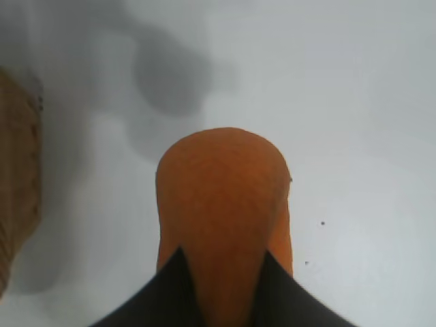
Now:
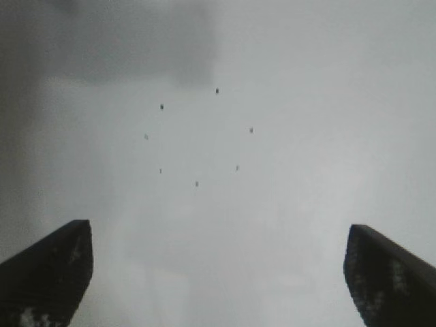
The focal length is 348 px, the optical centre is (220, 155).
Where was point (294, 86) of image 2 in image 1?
[362, 202]
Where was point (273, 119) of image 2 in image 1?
[340, 232]
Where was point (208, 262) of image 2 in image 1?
out of view
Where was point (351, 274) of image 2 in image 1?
on the gripper
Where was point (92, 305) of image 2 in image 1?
out of view
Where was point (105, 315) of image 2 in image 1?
out of view
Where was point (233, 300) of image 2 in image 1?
out of view
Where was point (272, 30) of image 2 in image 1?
[342, 149]
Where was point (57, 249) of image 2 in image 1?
on the gripper
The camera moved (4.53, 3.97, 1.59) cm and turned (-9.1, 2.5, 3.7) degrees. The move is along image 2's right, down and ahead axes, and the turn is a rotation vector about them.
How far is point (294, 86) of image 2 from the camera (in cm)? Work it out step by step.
Same point in image 1: (362, 202)
Lens distortion: small
Without the rotation = (362, 202) rotated by (9.1, -2.5, -3.7) degrees = (345, 138)
Shift in y = 138 - 86 = 52 px
Pixels from centre = 138 - 155 = -17 px
Depth = (focal length · move down - pixels from centre · move ahead) / shift = (348 · 3.97 - (-17) · 1.59) / 52 = (1381.56 - (-27.03)) / 52 = 1408.59 / 52 = 27.1 cm
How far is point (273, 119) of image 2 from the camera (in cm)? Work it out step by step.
Same point in image 1: (340, 232)
Lens distortion: small
Without the rotation = (340, 232) rotated by (9.1, -2.5, -3.7) degrees = (324, 168)
Shift in x = 324 - 273 = 51 px
Pixels from centre = 324 - 220 = 104 px
Depth = (focal length · move right - pixels from centre · move ahead) / shift = (348 · 4.53 - 104 · 1.59) / 51 = (1576.44 - 165.36) / 51 = 1411.08 / 51 = 27.7 cm
